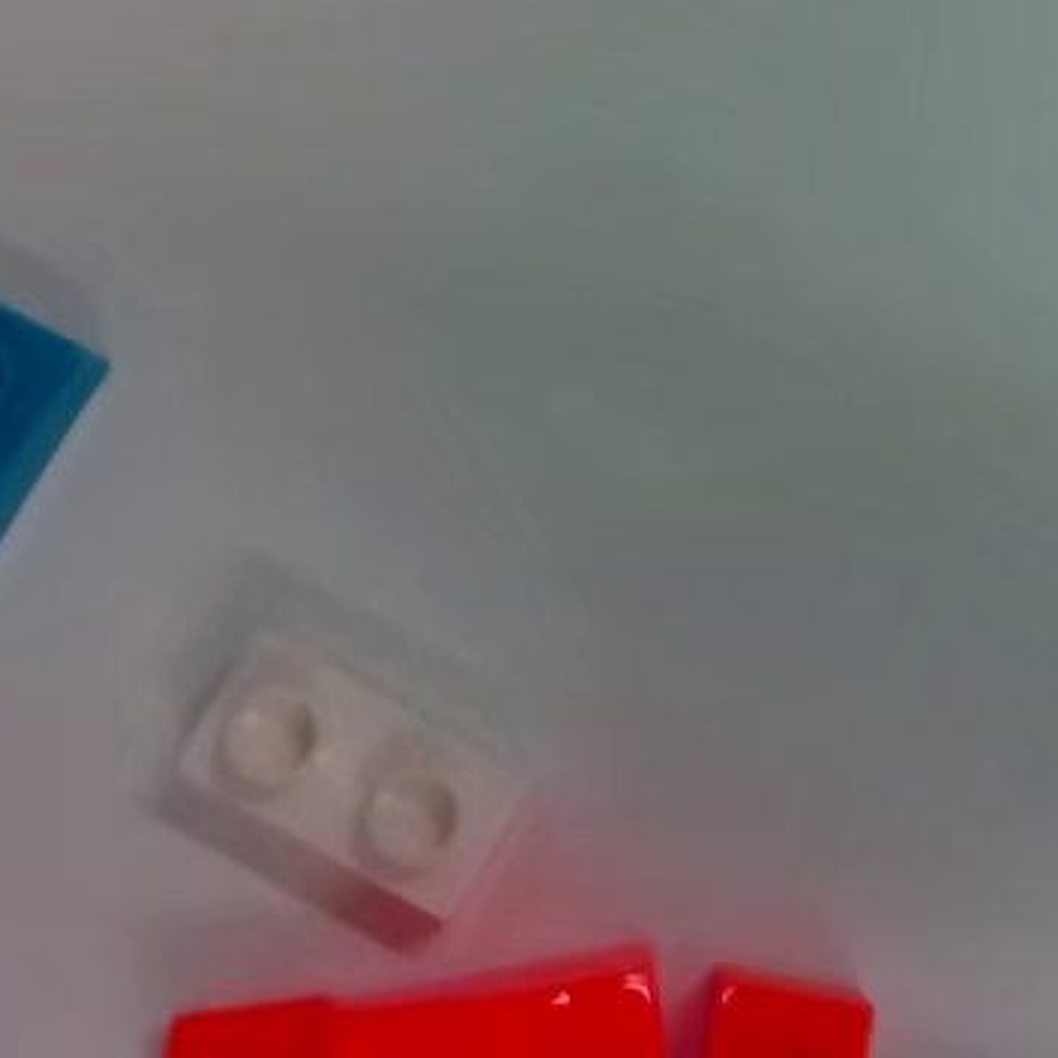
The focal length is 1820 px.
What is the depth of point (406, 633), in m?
0.192
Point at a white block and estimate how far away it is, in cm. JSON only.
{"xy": [301, 744], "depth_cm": 18.0}
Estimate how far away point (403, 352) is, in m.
0.197
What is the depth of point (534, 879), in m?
0.188
